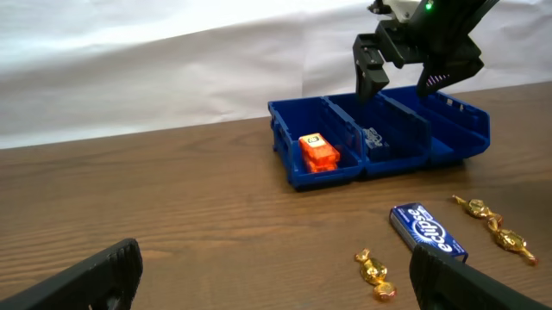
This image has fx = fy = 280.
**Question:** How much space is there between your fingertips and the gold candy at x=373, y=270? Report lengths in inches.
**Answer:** 8.4in

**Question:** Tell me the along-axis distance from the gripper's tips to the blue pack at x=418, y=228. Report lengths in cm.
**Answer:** 16.9cm

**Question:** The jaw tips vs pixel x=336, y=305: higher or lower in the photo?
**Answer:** higher

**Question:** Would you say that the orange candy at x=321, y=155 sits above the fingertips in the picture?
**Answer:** yes

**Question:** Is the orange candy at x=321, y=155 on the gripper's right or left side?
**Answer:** right

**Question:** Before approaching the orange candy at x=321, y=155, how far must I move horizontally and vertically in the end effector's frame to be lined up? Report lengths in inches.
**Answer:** 2.1in to the right and 4.0in down

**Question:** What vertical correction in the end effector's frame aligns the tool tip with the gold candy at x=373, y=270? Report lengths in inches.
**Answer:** 5.8in down

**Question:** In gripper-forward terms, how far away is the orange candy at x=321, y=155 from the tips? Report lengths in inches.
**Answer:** 11.3in

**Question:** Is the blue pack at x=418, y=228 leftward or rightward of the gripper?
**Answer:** right

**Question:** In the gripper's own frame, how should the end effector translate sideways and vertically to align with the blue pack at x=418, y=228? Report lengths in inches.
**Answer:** 5.8in to the right and 5.0in down

